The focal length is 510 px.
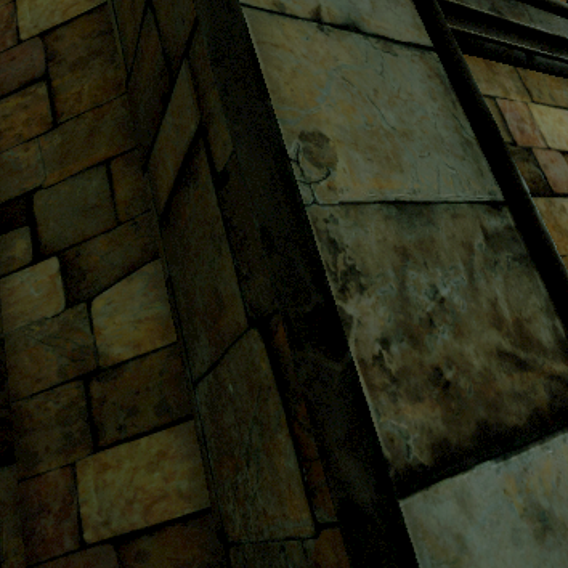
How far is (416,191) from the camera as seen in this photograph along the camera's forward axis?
1.16m

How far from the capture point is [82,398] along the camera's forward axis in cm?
182

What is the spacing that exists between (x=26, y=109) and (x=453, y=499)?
2206 mm

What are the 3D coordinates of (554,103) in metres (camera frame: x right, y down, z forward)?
(1.60, -1.07, 2.82)

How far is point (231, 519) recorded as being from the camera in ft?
4.69

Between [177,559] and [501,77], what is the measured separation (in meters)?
2.69

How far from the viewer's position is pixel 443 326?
3.35 feet

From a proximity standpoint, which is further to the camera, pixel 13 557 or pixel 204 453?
pixel 13 557

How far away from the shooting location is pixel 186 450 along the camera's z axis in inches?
64.9

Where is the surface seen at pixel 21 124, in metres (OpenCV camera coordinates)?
(-1.05, -0.66, 2.23)

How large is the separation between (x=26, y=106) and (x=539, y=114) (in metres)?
2.52

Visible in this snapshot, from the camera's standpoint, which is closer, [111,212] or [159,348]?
[159,348]

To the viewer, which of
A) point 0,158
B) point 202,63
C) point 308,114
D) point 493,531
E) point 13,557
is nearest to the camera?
point 493,531

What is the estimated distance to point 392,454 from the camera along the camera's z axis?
86 centimetres

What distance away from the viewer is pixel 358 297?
97cm

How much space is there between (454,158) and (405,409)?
2.32 feet

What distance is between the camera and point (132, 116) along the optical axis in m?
2.03

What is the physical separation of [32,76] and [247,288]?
1.69m

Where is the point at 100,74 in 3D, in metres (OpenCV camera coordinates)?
(-0.72, -0.85, 2.15)

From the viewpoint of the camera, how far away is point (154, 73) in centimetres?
172

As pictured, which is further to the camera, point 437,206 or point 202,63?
point 202,63

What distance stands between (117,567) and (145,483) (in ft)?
0.79

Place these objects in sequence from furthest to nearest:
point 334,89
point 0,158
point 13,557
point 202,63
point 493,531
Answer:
1. point 0,158
2. point 13,557
3. point 202,63
4. point 334,89
5. point 493,531
